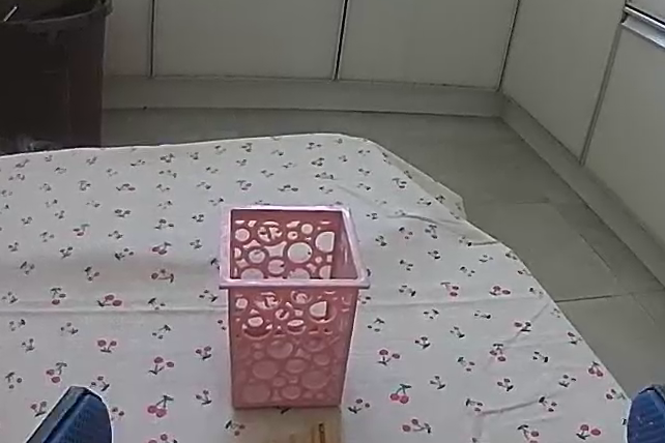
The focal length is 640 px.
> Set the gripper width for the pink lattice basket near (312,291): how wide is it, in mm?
My estimate is 68 millimetres.
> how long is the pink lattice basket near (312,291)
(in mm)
Somewhere around 120 millimetres.
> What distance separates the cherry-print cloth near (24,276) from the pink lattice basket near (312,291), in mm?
approx 252 millimetres
